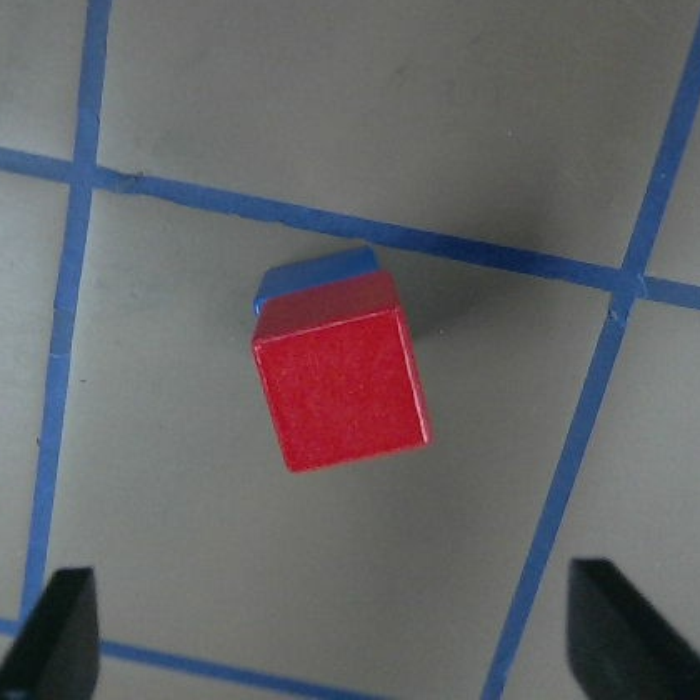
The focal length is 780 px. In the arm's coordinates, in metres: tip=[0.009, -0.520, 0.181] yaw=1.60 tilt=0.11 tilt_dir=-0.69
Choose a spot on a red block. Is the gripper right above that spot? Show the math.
Red block: at (330, 345)
Where the gripper would land: (328, 424)
Gap right in the picture ≈ 0.001 m
Gap up in the picture ≈ 0.027 m
Picture right, in the arm's axes = (cos(yaw), sin(yaw)) = (cos(1.60), sin(1.60)) = (-0.029, 1.000)
Picture up, in the arm's axes = (-sin(yaw), cos(yaw)) = (-1.000, -0.029)
Move = gap right × picture right + gap up × picture up = 0.001 × (-0.029, 1.000) + 0.027 × (-1.000, -0.029) = (-0.027, 0.000) m
New position = tip + move = (0.009, -0.520) + (-0.027, 0.000) = (-0.018, -0.520) m
Length of the move = √((-0.027)² + 0.000²) = 0.027 m
Lined up (within 0.02 m)? 0.027 ≥ 0.02, so no
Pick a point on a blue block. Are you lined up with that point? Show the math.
Blue block: at (312, 274)
Where the gripper would land: (328, 424)
Gap right in the picture ≈ -0.007 m
Gap up in the picture ≈ 0.038 m
Picture right, in the arm's axes = (cos(yaw), sin(yaw)) = (cos(1.60), sin(1.60)) = (-0.029, 1.000)
Picture up, in the arm's axes = (-sin(yaw), cos(yaw)) = (-1.000, -0.029)
Move = gap right × picture right + gap up × picture up = -0.007 × (-0.029, 1.000) + 0.038 × (-1.000, -0.029) = (-0.038, -0.008) m
New position = tip + move = (0.009, -0.520) + (-0.038, -0.008) = (-0.029, -0.528) m
Length of the move = √((-0.038)² + (-0.008)²) = 0.039 m
Lined up (within 0.02 m)? 0.039 ≥ 0.02, so no
